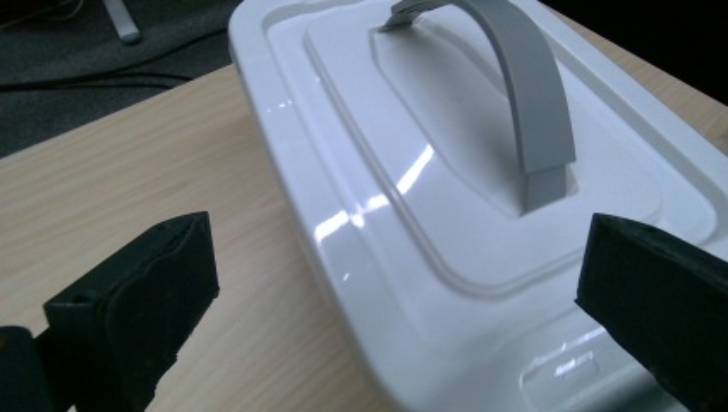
Question: The surface at <57, 36> vs the surface at <155, 241>: how much deeper into the scene is the first?
A: 1.3 meters
B: 2.5 meters
Answer: A: 1.3 meters

Question: Say the depth of the surface at <42, 19>.
A: 0.8 meters
B: 0.4 meters
C: 0.2 meters
D: 1.5 meters
Answer: D: 1.5 meters

Question: What's the spatial distance between the surface at <155, 241> and the surface at <57, 36>?
A: 4.0 meters
B: 17.7 meters
C: 8.4 meters
D: 1.9 meters
Answer: D: 1.9 meters

